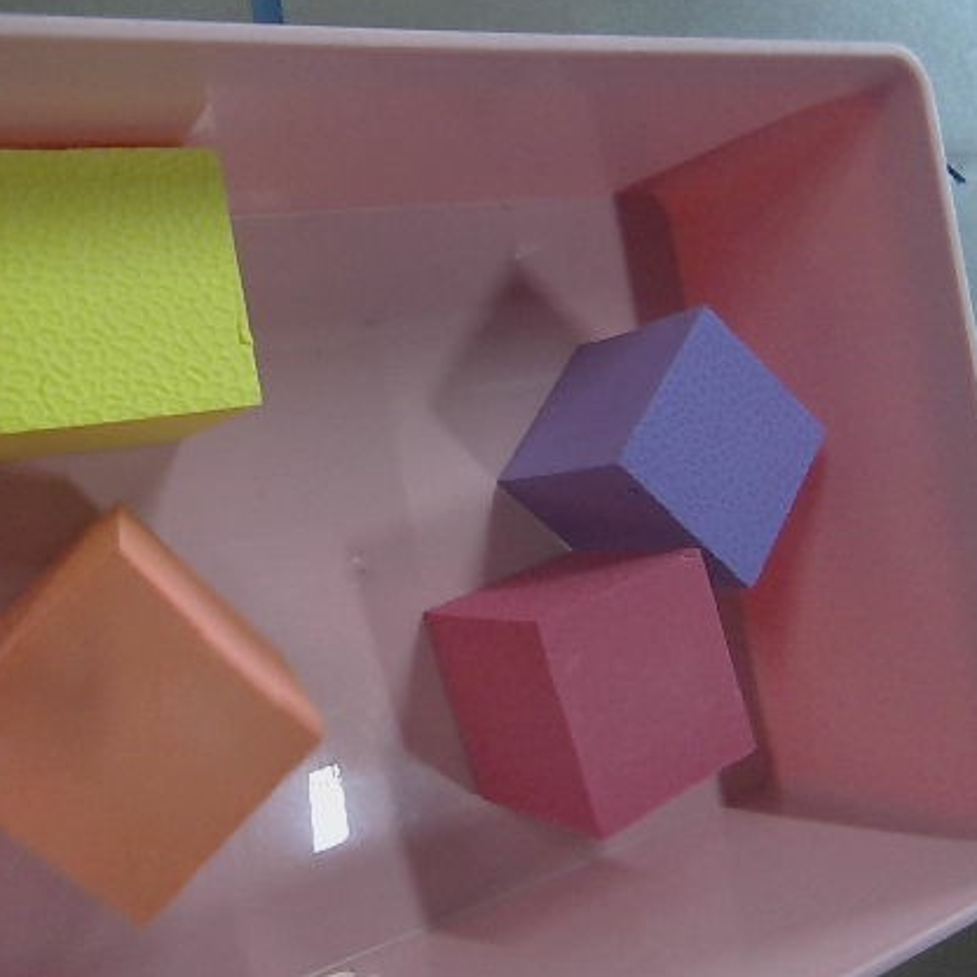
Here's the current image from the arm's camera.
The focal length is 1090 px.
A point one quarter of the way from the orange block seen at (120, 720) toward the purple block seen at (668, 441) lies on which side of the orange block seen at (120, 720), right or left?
Right
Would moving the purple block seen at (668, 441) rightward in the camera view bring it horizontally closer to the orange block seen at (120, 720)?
No
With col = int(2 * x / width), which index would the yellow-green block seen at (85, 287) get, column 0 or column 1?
Column 0
